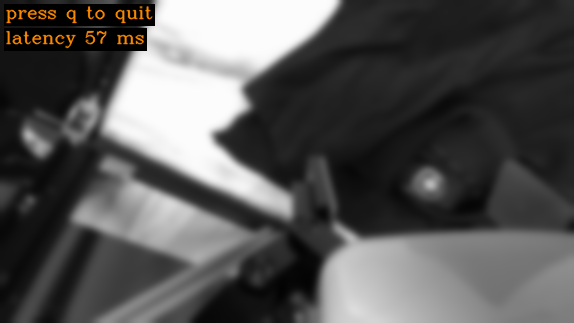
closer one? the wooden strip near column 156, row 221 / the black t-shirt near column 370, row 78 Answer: the black t-shirt
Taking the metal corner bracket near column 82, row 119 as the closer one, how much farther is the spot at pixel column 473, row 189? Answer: approximately 5.8 centimeters
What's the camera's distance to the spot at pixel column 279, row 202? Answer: approximately 37.3 centimeters
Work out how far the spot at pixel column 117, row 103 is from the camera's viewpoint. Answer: approximately 28.5 centimeters
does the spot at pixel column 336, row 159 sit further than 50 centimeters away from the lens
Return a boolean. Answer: false
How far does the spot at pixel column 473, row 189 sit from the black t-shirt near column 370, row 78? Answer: approximately 19.4 centimeters
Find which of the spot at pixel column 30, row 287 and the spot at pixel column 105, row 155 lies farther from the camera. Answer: the spot at pixel column 105, row 155
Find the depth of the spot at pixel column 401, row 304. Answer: approximately 6.5 centimeters
